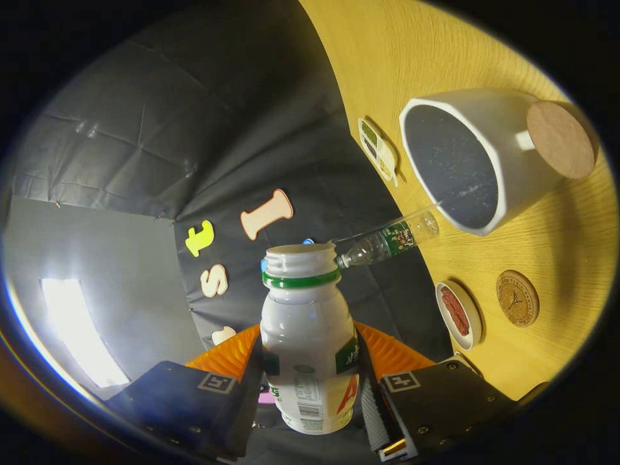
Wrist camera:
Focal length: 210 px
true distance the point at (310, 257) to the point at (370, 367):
7 centimetres
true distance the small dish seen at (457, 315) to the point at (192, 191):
124 centimetres
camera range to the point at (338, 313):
10 centimetres
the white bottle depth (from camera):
9 centimetres
